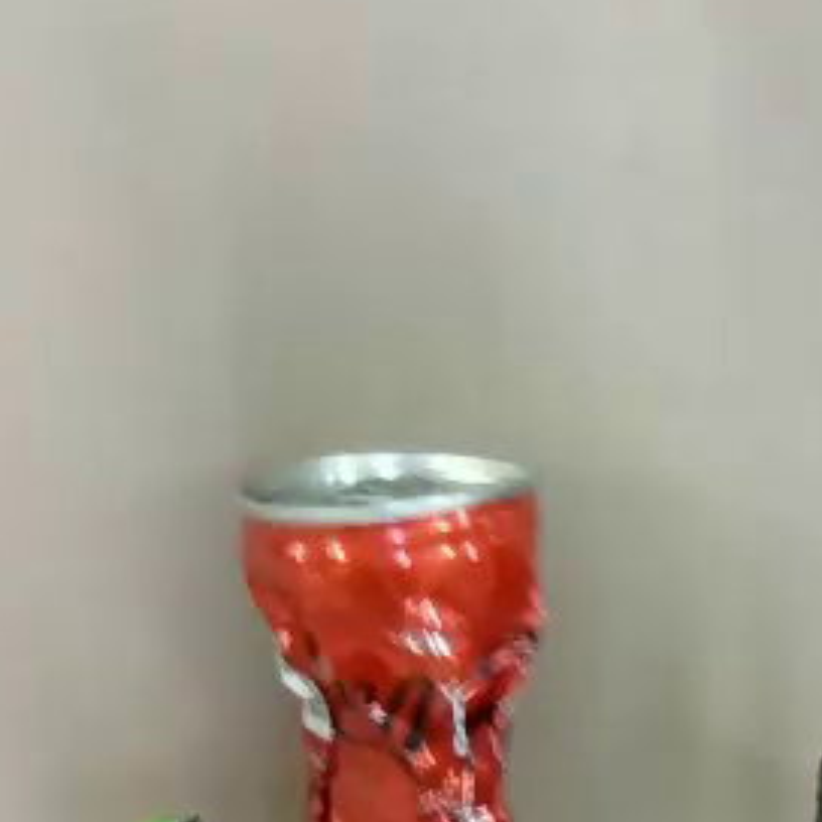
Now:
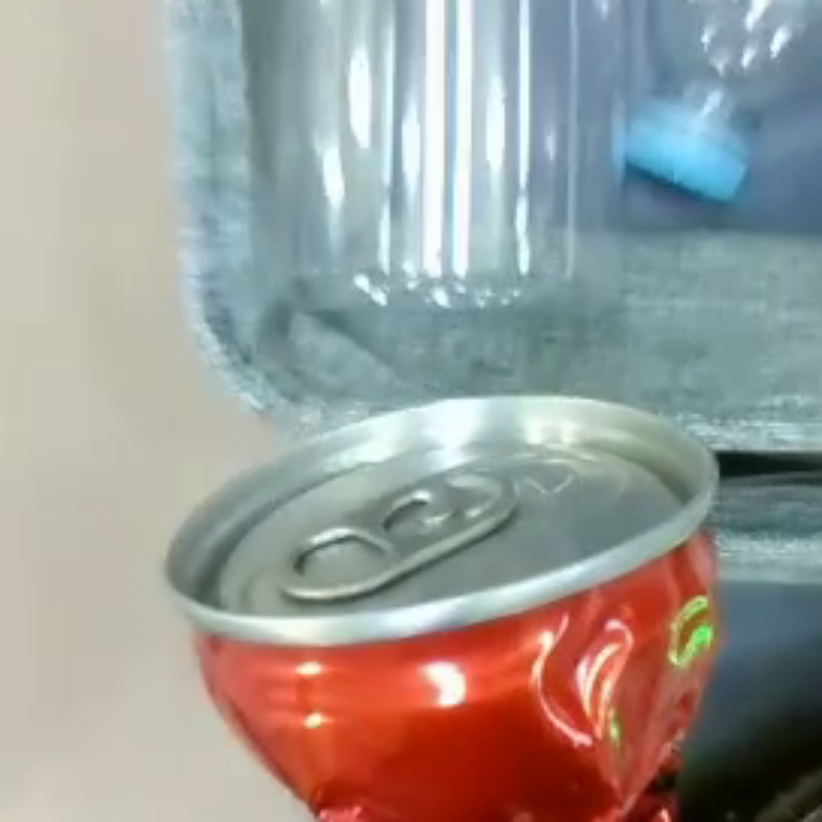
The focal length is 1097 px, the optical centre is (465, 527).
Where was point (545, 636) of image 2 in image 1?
moved
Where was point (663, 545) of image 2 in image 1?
moved
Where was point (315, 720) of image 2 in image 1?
moved
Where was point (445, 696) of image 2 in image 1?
moved
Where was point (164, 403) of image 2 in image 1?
out of view
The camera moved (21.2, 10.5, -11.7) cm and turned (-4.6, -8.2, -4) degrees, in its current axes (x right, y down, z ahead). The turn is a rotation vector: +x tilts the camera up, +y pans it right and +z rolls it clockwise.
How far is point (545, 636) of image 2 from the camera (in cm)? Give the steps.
In image 1: it moved, so can't triangulate
Depth ≈ 9.4 cm
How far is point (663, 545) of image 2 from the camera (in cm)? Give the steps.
In image 1: it moved, so can't triangulate
Depth ≈ 9.9 cm
